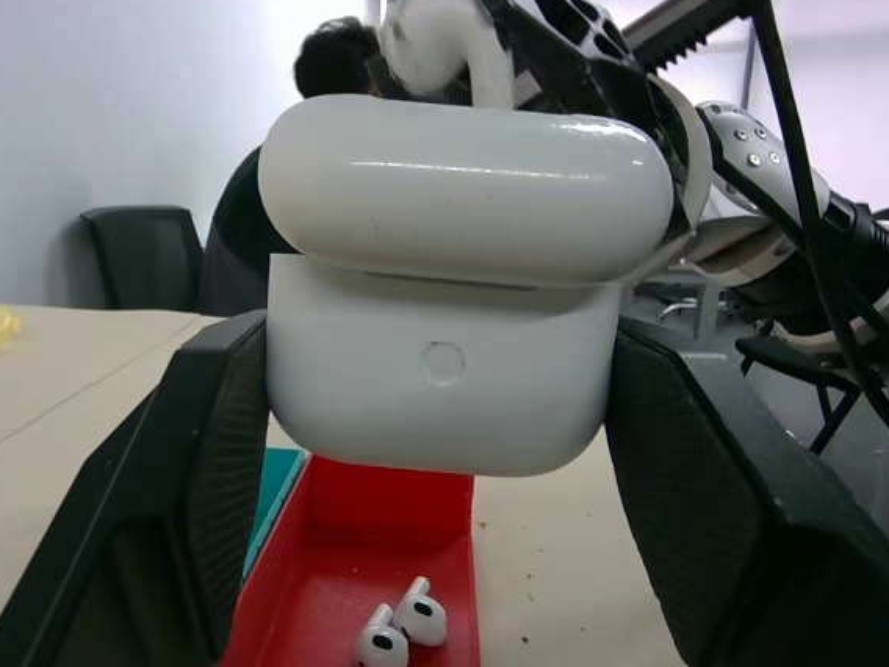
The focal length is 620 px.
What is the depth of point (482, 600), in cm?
26.1
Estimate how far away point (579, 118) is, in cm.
8.1
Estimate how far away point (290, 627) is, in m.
0.24
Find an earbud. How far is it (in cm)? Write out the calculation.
Pixel: (421, 619)
Opposite edges: (404, 595), (445, 636)
Span in the image = √((445 − 404)² + (636 − 595)²) = 58 px
Physical span ≈ 2.0 cm
Distance = focal length × physical span / span in the image = 620 × 2.0 / 58 = 21.4 cm
